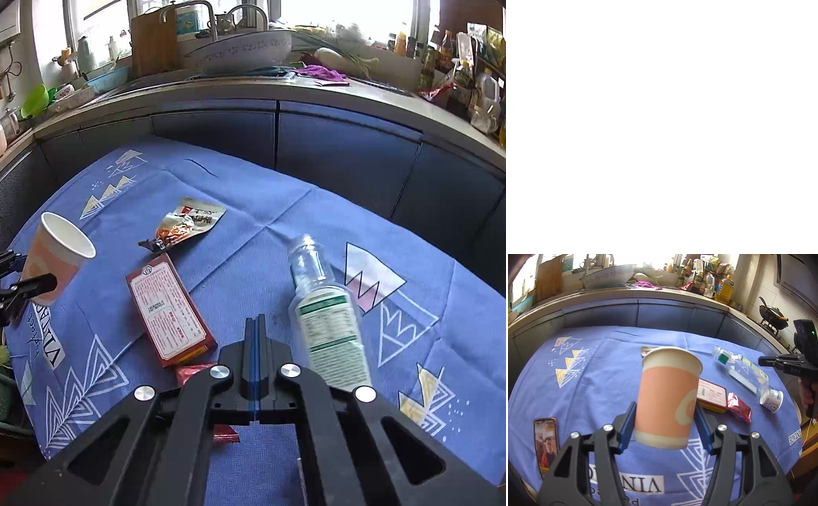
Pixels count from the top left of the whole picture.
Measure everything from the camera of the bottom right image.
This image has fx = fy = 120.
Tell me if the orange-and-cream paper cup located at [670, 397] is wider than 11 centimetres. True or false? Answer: False.
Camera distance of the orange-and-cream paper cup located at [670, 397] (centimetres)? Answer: 8.9 centimetres.
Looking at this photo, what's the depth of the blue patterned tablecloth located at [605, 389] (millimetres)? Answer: 214 millimetres.
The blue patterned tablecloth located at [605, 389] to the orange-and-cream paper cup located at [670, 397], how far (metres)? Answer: 0.175 metres.
